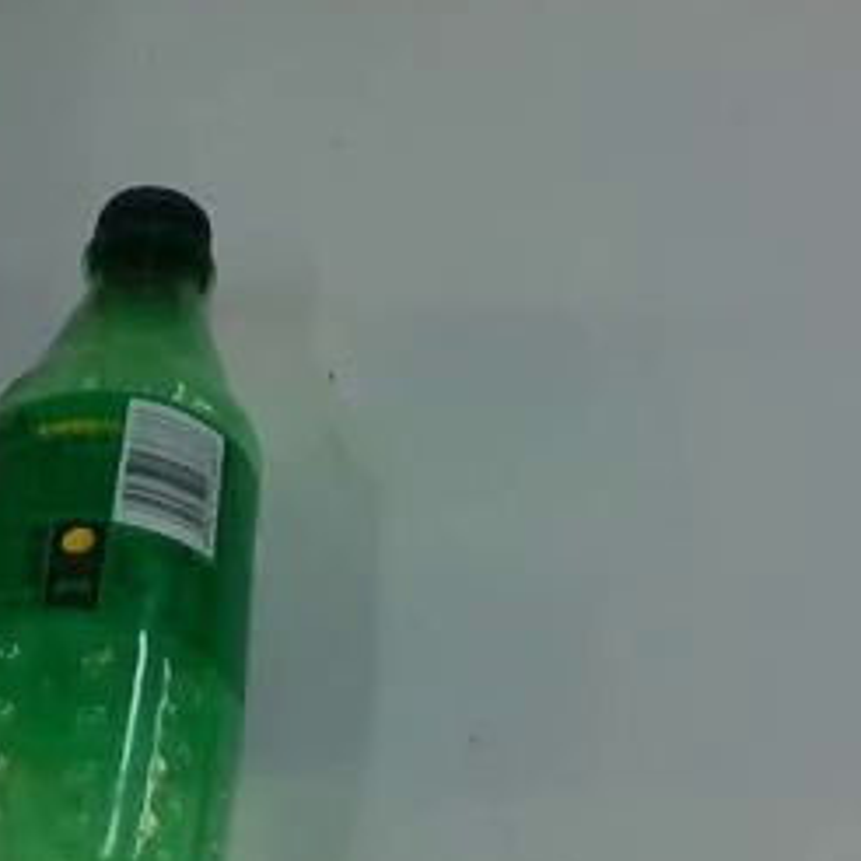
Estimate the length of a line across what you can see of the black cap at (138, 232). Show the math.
Physical span ≈ 2.8 cm
Opposite edges: (95, 227), (209, 242)
Span in the image = √((209 - 95)² + (242 - 227)²) = 115 px
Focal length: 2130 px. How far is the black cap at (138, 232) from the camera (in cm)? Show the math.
Distance = focal length · physical span / span in the image = 2130 · 2.8 / 115 = 51.9 cm
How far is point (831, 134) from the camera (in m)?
0.580
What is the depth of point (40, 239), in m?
0.565
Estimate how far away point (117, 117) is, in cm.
59.6
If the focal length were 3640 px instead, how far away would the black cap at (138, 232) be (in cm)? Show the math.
Distance = focal length · physical span / span in the image = 3640 · 2.8 / 115 = 88.6 cm
